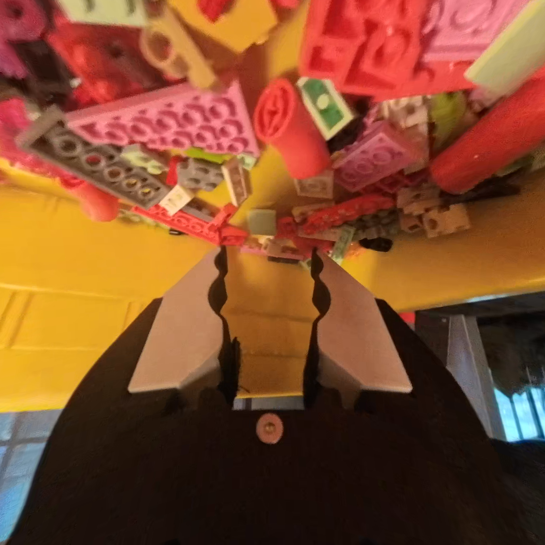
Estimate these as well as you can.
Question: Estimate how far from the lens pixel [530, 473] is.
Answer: About 20 cm

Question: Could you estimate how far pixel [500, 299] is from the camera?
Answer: About 207 cm

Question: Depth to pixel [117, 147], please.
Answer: About 8 cm

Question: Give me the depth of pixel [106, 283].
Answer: About 12 cm

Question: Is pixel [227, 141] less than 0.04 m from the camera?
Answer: No

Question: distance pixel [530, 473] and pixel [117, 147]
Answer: About 38 cm

